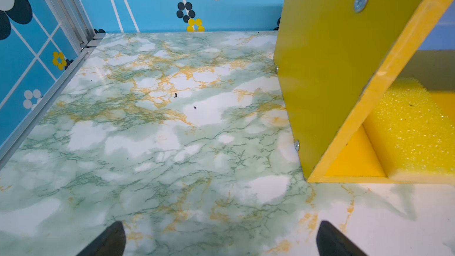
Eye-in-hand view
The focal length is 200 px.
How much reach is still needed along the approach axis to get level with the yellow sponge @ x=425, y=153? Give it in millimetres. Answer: 80
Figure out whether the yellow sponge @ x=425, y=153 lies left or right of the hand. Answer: right
